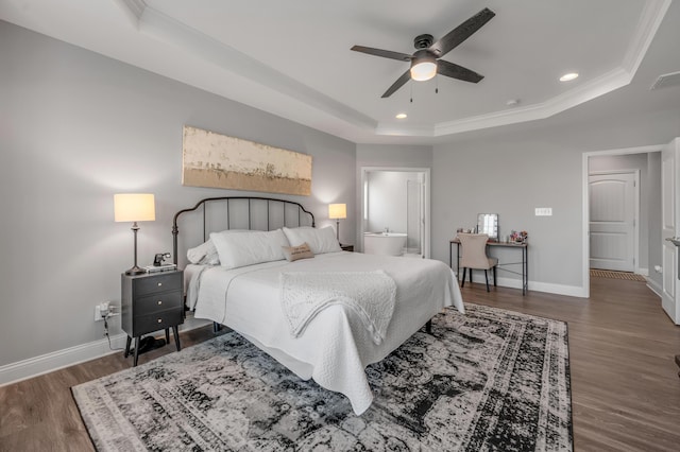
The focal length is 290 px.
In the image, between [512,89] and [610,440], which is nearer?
[610,440]

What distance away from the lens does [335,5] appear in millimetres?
2090

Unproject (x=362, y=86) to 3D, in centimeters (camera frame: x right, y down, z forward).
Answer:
(26, -161, 337)

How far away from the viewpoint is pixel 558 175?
445 cm

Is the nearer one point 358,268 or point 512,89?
point 358,268

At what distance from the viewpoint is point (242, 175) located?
3.49m

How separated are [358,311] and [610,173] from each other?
7034mm

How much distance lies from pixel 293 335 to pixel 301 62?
251cm

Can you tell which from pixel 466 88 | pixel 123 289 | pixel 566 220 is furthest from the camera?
pixel 566 220

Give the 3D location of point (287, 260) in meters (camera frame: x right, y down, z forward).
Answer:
(-0.57, 0.37, 3.17)

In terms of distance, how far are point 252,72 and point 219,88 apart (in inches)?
18.4

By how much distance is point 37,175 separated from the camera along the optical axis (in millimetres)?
2182

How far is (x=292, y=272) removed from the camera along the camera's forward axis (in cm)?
251

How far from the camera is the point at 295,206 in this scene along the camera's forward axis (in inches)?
167

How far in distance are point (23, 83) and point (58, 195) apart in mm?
822

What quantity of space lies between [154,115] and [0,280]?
68.2 inches

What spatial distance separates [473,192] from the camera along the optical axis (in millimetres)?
5223

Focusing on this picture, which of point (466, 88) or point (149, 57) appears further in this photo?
point (466, 88)

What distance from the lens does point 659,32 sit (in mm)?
2076

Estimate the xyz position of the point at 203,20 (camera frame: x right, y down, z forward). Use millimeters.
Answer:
(-1058, -1593, 2266)

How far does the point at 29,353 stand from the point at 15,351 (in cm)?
8

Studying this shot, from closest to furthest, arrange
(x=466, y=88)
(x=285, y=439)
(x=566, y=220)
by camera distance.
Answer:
(x=285, y=439), (x=466, y=88), (x=566, y=220)

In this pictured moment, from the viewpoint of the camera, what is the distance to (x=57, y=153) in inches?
89.1
